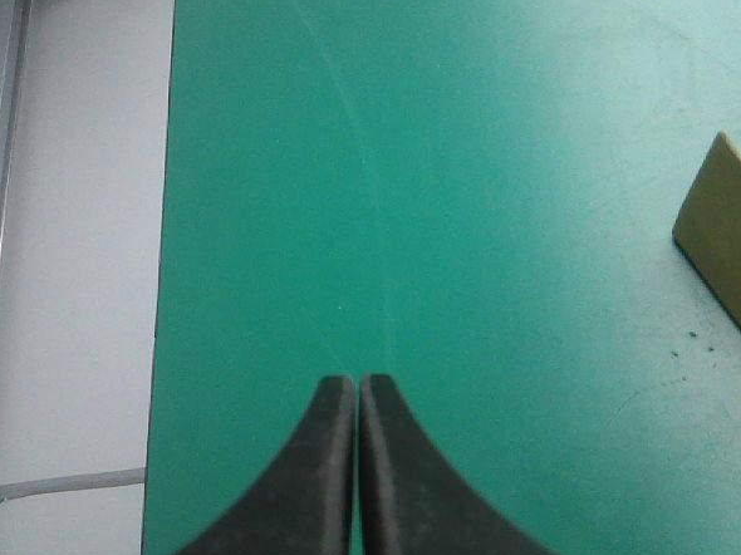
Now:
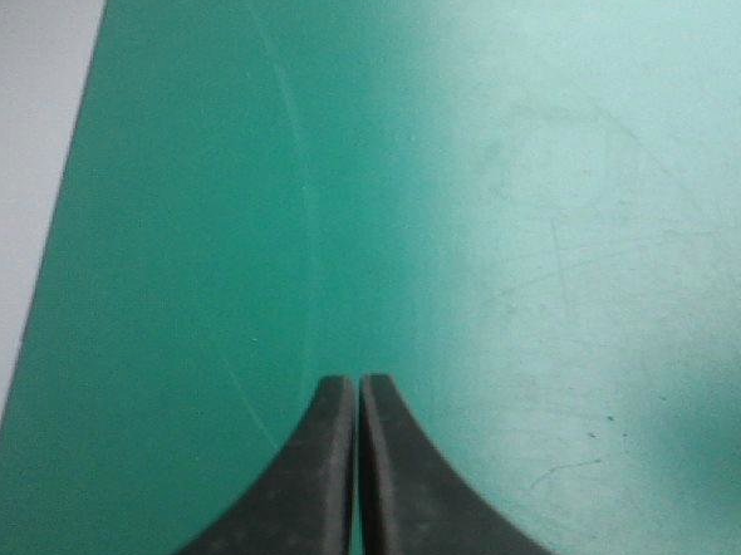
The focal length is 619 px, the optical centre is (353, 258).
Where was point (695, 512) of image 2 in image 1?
out of view
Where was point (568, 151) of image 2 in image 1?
[618, 70]
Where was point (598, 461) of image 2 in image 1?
[684, 378]
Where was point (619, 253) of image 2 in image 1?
[685, 164]
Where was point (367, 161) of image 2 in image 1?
[419, 126]
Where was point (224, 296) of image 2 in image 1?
[309, 278]
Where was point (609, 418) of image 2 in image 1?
[691, 335]
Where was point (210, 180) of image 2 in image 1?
[283, 175]
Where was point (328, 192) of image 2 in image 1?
[387, 164]
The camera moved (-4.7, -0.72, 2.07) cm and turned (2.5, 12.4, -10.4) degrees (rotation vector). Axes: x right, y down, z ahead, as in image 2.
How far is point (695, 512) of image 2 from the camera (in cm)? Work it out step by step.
Match in image 1: out of view, so can't triangulate
Depth ≈ 31.8 cm
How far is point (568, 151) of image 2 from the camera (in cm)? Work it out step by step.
Match in image 1: (618, 70)
Lens distortion: small
Without the rotation = (618, 70) rotated by (-2.5, -12.4, 10.4) degrees = (494, 146)
Shift in x = 494 - 568 = -74 px
Pixels from centre = 494 - 353 = 141 px
Depth = (focal length × move right - pixels from centre × move ahead) / shift = (619 × (-4.7) - 141 × 2.07) / (-74) = (-2909.3 - 291.87) / (-74) = -3201.17 / (-74) = 43.3 cm
